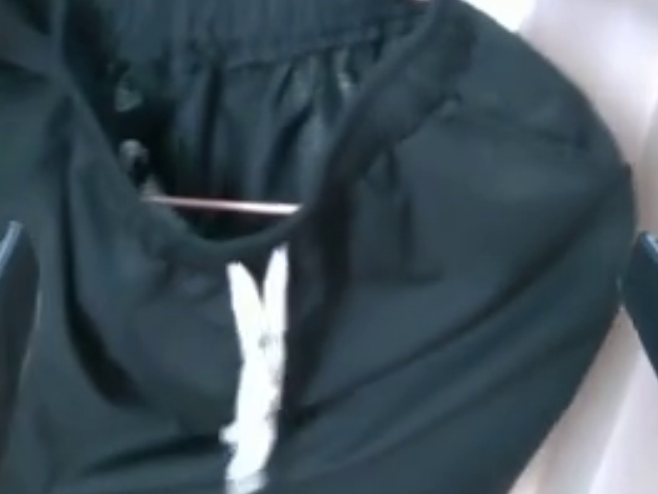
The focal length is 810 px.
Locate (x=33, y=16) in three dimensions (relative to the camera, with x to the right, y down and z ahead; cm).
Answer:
(-14.9, -11.6, 40.0)

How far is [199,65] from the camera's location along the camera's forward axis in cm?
46.2

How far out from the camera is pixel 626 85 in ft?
2.061

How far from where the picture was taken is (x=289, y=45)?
18.34 inches

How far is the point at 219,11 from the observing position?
0.455 m

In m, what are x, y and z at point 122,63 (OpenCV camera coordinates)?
(-0.116, -0.103, 0.450)

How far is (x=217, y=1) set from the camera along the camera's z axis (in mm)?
453

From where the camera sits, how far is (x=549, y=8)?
63.2 cm

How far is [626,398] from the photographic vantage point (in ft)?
2.234

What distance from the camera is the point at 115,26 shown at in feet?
1.456

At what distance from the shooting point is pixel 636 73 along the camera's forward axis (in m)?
0.615
